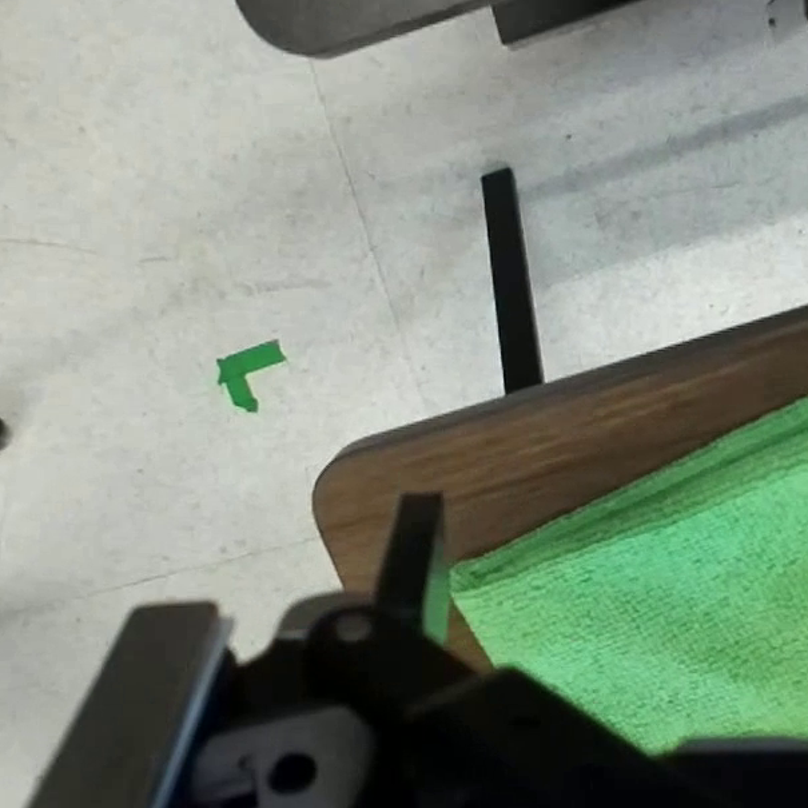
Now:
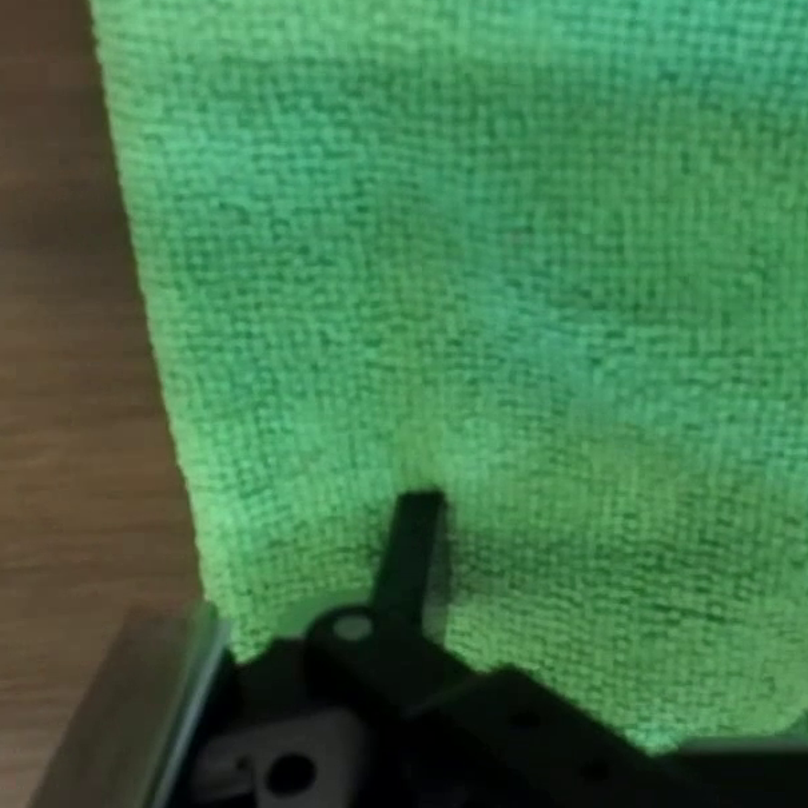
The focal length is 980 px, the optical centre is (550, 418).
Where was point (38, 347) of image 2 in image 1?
out of view
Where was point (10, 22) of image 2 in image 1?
out of view
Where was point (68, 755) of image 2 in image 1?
on the gripper
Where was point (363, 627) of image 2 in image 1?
on the gripper
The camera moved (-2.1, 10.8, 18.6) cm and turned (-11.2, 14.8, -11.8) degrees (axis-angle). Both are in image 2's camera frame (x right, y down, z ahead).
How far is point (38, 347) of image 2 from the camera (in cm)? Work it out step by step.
In image 1: out of view, so can't triangulate
Depth ≈ 14.4 cm
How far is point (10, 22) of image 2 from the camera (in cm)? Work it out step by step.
In image 1: out of view, so can't triangulate
Depth ≈ 12.4 cm
